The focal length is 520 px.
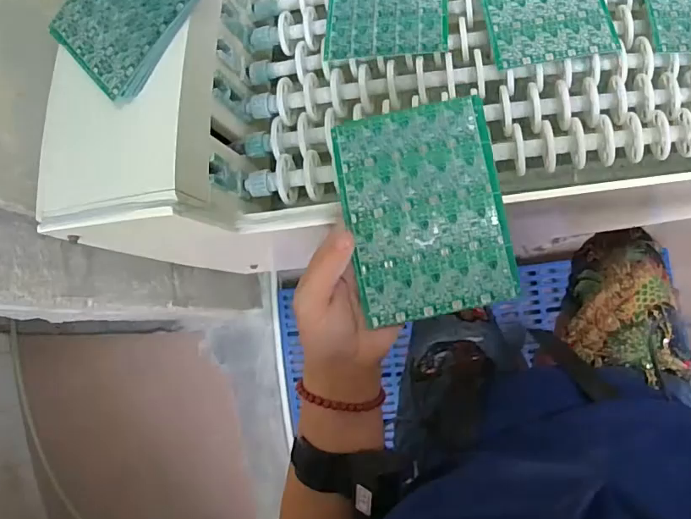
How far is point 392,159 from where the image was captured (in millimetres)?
346

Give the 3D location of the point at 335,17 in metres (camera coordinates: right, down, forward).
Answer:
(-0.018, -0.205, 0.420)

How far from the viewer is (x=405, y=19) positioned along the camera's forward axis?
0.402 m

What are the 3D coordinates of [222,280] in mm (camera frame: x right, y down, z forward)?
(-298, 52, 1225)

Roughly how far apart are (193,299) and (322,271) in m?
0.832

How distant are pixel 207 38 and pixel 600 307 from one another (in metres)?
0.547

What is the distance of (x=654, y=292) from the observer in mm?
594

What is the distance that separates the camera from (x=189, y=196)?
0.359 meters

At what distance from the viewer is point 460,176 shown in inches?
13.12

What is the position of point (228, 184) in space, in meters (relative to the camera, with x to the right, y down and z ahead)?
(-0.097, -0.057, 0.418)

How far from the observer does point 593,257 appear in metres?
0.729

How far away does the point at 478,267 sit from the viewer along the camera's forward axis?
0.329 m

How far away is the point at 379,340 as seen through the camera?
36.8 centimetres

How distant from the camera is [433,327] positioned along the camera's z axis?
0.734m
